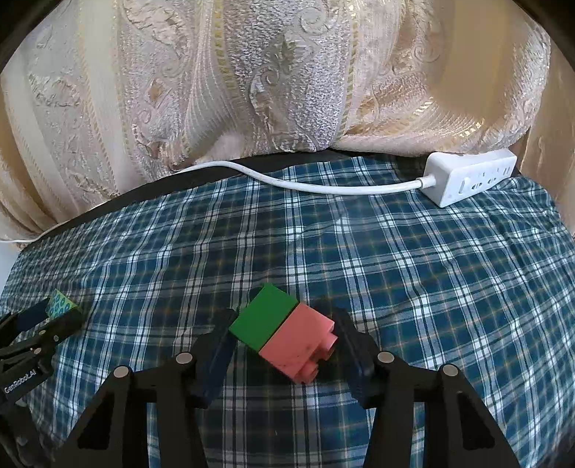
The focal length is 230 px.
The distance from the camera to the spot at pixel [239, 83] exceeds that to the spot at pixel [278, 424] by 0.080 m.
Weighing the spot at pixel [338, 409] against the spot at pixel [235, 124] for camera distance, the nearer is the spot at pixel [338, 409].
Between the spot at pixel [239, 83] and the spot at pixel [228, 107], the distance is 0.035 m.
